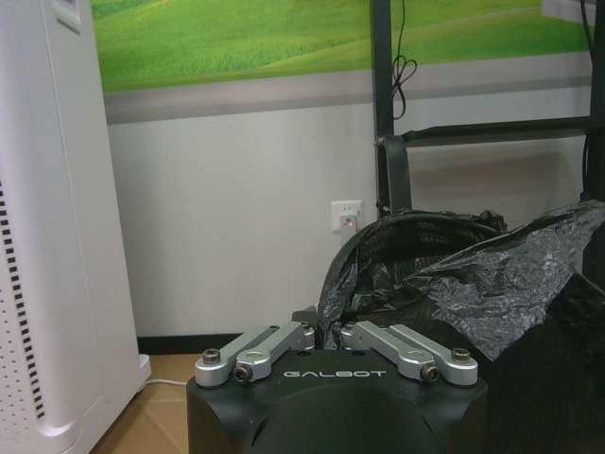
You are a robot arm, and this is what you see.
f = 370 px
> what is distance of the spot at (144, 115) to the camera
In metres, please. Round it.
It's about 1.03 metres away.
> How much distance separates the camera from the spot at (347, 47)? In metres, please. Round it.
0.97 metres or so.
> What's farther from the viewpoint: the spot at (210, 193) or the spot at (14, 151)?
The spot at (210, 193) is further away.
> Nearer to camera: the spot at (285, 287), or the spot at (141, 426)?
I'd say the spot at (141, 426).
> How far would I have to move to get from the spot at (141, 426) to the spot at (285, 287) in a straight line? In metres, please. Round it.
Close to 0.49 metres.
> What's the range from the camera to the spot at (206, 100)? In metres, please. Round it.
1.01 metres, roughly.
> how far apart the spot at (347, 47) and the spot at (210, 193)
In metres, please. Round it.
approx 0.54 metres
